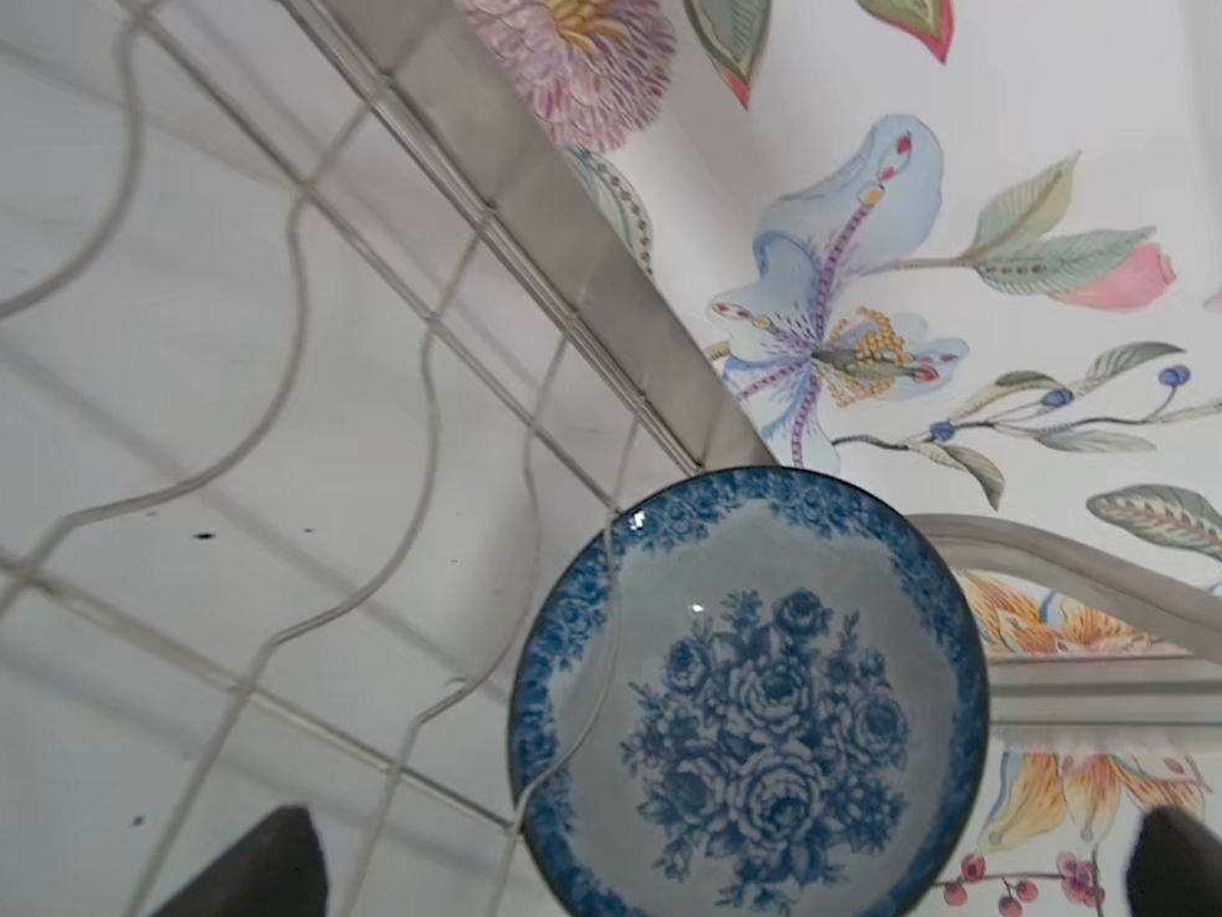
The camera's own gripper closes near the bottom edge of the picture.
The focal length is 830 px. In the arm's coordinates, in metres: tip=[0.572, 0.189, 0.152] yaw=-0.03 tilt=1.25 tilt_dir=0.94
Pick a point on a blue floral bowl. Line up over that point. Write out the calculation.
Blue floral bowl: pixel (747, 822)
Going straight down, the gripper lands at: (216, 834)
Gap right in the image ≈ 0.128 m
Gap up in the image ≈ -0.002 m
Image right, in the arm's axes = (cos(yaw), sin(yaw)) = (cos(-0.03), sin(-0.03)) = (1.000, -0.030)
Image up, in the arm's axes = (-sin(yaw), cos(yaw)) = (0.030, 1.000)
Move = gap right × image right + gap up × image up = 0.128 × (1.000, -0.030) + (-0.002) × (0.030, 1.000) = (0.128, -0.006) m
Target = tip + move = (0.572, 0.189) + (0.128, -0.006) = (0.700, 0.183) m
Length of the move = √(0.128² + (-0.006)²) = 0.128 m
Lined up before the move (within 0.02 m)? 0.128 ≥ 0.02, so no
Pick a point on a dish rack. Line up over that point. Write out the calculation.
Dish rack: pixel (139, 365)
Going straight down, the gripper lands at: (216, 834)
Gap right in the image ≈ -0.032 m
Gap up in the image ≈ 0.067 m
Image right, in the arm's axes = (cos(yaw), sin(yaw)) = (cos(-0.03), sin(-0.03)) = (1.000, -0.030)
Image up, in the arm's axes = (-sin(yaw), cos(yaw)) = (0.030, 1.000)
Move = gap right × image right + gap up × image up = -0.032 × (1.000, -0.030) + 0.067 × (0.030, 1.000) = (-0.030, 0.068) m
Target = tip + move = (0.572, 0.189) + (-0.030, 0.068) = (0.542, 0.257) m
Length of the move = √((-0.030)² + 0.068²) = 0.074 m
Lined up before the move (within 0.02 m)? 0.074 ≥ 0.02, so no
